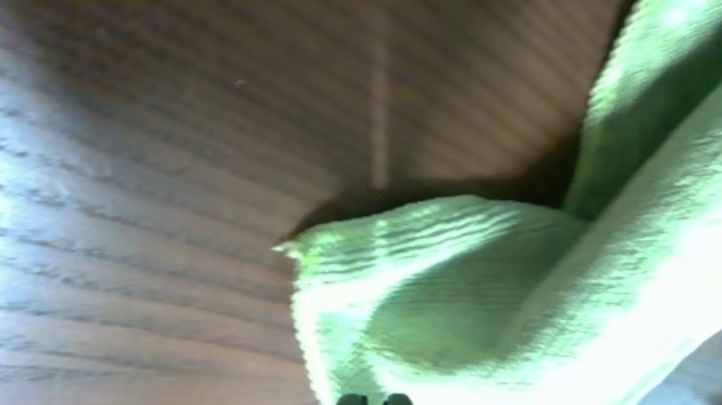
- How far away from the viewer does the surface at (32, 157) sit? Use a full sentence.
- Seen from the camera, the surface at (32, 157) lies at a depth of 8.2 centimetres.
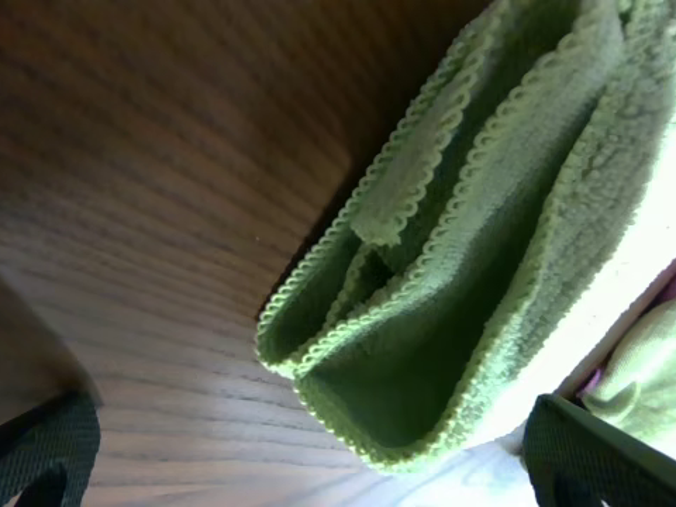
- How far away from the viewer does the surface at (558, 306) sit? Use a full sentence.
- Seen from the camera, the surface at (558, 306) lies at a depth of 9.4 centimetres.
